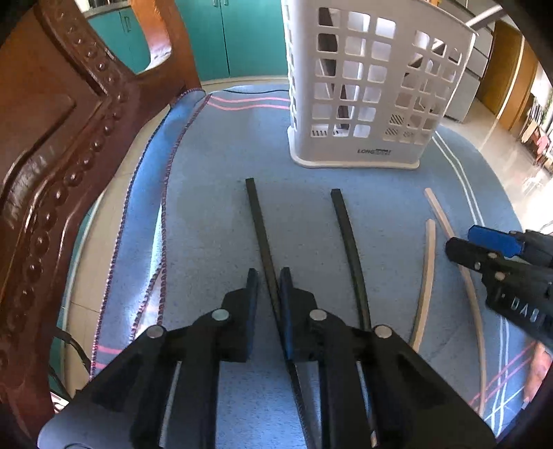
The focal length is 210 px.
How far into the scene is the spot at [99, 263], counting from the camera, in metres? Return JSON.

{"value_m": 0.57}

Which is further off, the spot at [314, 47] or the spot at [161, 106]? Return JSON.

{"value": "spot at [161, 106]"}

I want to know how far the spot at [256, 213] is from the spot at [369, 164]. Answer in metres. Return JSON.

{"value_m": 0.11}

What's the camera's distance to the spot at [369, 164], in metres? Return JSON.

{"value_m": 0.17}

